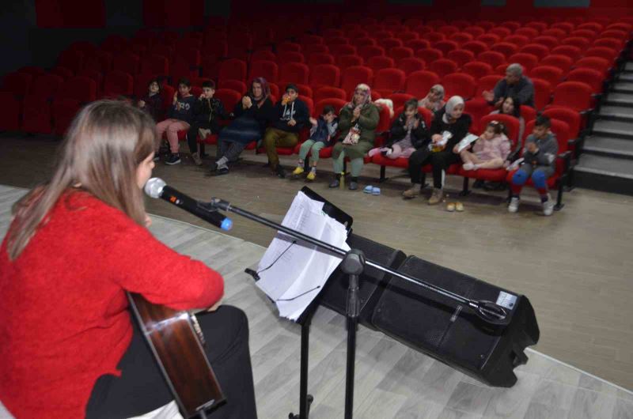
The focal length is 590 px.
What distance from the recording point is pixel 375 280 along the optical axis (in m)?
2.70

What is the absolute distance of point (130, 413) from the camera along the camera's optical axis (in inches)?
60.8

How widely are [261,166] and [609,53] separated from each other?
14.9 feet

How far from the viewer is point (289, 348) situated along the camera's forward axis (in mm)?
2840

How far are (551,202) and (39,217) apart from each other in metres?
4.40

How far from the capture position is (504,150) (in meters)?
5.18

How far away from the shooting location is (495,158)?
5.16 m

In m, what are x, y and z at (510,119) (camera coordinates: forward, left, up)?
(5.34, -1.75, 0.81)

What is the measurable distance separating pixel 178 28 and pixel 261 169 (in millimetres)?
7030

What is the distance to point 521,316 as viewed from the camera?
7.57ft

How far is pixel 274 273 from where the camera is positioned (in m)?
2.77

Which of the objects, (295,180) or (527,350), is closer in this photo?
(527,350)

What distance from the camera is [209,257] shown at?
3830 mm

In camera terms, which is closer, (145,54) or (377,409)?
(377,409)

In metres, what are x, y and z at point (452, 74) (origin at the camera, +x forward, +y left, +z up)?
(6.83, -1.57, 1.56)

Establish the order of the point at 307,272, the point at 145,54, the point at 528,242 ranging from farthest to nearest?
the point at 145,54 → the point at 528,242 → the point at 307,272

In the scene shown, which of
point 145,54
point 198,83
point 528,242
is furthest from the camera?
point 145,54

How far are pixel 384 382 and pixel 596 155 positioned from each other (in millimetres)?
4466

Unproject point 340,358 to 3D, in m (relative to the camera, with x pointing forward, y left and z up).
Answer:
(2.76, -0.11, -0.70)

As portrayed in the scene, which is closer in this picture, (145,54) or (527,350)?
(527,350)

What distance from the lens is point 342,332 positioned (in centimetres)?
298

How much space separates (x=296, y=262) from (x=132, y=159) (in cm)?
127

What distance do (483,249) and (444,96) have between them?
8.42 feet
